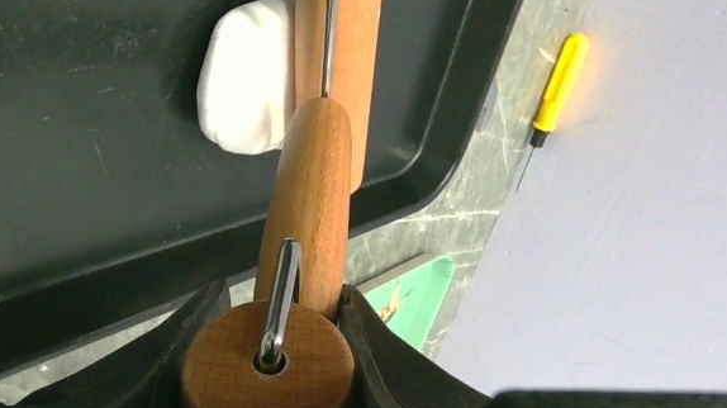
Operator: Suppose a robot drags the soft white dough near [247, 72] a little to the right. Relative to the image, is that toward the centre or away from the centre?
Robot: toward the centre
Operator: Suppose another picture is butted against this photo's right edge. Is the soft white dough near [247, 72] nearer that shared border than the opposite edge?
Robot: no
